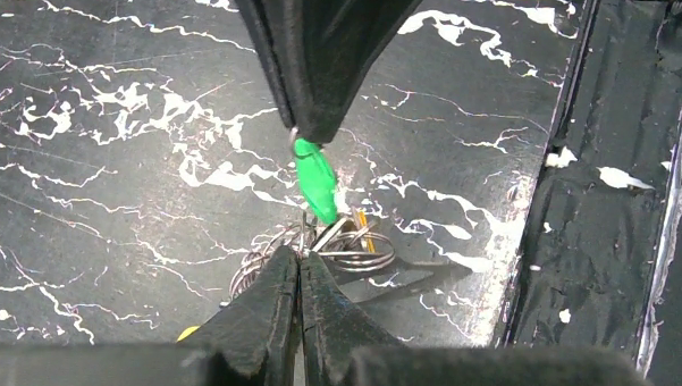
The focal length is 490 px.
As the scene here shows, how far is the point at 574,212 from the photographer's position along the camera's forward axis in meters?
0.297

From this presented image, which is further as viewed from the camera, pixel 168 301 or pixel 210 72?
pixel 210 72

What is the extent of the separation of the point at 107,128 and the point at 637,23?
0.365 metres

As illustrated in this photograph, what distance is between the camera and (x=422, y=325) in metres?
0.279

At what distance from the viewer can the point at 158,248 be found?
301mm

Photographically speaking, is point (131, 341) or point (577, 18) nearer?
point (131, 341)

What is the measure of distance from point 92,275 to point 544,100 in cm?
30.6

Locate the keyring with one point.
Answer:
(346,250)

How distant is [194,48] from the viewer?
1.143 ft

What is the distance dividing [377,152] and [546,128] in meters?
0.106

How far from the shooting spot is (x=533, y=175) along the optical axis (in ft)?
1.000

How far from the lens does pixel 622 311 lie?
278mm

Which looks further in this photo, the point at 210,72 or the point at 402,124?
the point at 210,72

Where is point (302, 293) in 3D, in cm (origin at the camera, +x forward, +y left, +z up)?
(10.7, 0.9, -2.2)

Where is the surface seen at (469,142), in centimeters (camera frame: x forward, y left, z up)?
(31.3, -8.0, 3.1)

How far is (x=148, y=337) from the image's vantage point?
283 mm

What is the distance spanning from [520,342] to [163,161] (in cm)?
24.4

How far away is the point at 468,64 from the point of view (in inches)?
13.07
